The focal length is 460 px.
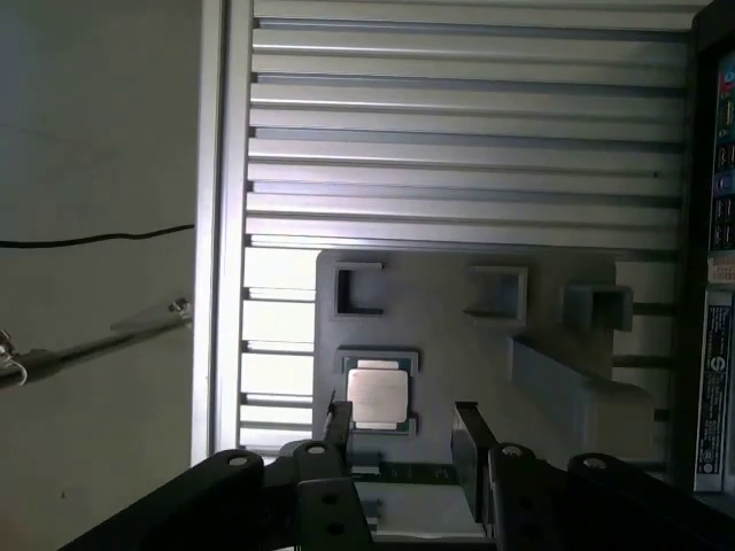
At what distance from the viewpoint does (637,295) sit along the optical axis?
0.332 m

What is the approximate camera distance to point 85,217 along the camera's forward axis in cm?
117.3

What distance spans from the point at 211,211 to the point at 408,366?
0.182m

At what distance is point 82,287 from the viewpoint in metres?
1.181

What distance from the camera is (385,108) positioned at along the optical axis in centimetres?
33.1

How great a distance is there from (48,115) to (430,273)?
128.5 centimetres

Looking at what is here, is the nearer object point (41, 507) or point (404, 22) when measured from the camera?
point (404, 22)

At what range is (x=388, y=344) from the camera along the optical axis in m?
0.330

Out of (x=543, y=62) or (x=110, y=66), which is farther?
(x=110, y=66)

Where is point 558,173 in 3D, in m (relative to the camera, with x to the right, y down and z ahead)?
(0.139, -0.078, 0.330)

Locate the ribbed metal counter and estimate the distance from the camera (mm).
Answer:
(459, 138), 331 mm

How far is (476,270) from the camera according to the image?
0.966ft

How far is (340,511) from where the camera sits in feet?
0.289

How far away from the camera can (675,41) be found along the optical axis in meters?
0.323

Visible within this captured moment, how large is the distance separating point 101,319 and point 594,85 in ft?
4.074

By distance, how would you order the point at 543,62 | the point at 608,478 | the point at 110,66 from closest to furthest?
the point at 608,478, the point at 543,62, the point at 110,66

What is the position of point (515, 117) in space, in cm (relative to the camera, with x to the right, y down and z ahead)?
(10.7, -11.9, 32.9)

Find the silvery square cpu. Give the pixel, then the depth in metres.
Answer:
(378, 394), 0.317 metres

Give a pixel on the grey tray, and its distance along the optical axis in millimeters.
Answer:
(448, 346), 330 millimeters

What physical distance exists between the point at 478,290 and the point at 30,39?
141.6 centimetres
